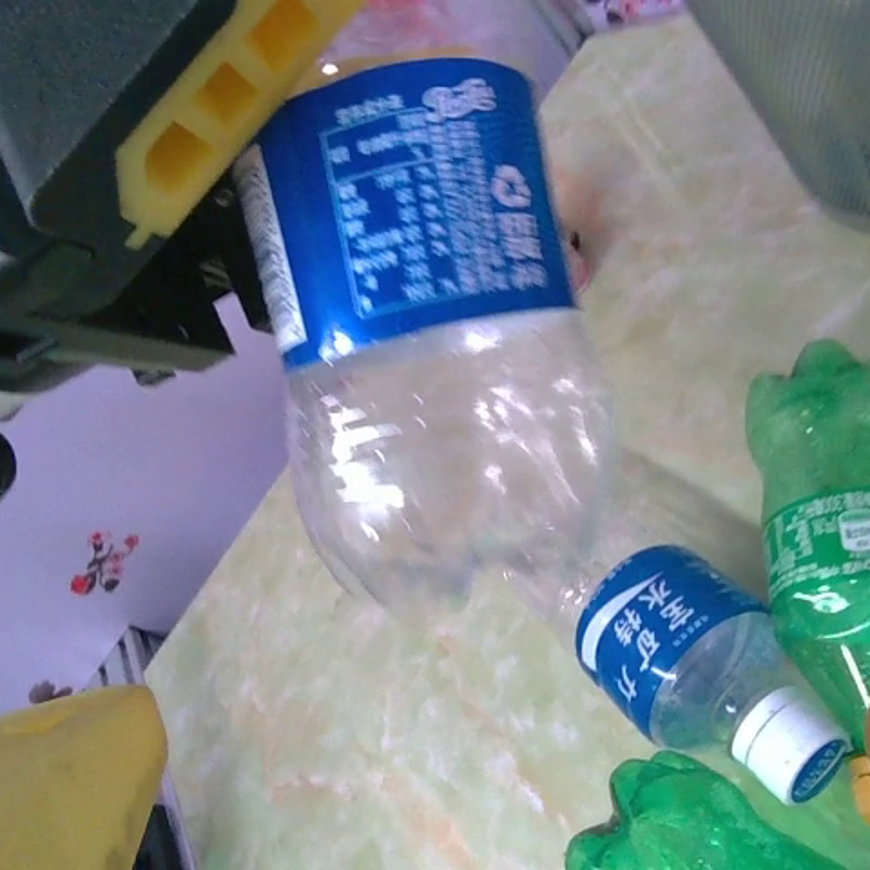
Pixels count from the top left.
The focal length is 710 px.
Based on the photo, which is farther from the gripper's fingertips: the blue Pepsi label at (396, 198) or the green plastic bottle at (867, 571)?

The green plastic bottle

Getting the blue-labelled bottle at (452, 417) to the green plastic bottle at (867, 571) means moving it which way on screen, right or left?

Right

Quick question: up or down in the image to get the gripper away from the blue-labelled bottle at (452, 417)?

Down

